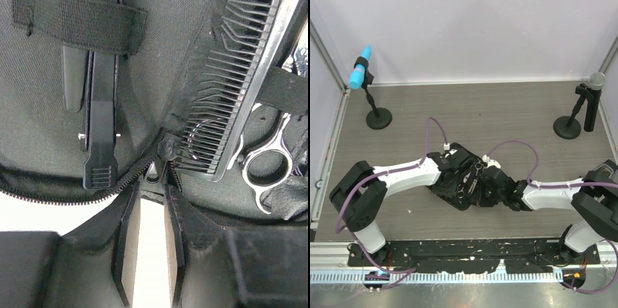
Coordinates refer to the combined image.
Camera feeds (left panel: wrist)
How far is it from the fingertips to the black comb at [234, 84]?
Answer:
The black comb at [234, 84] is 68 mm away.
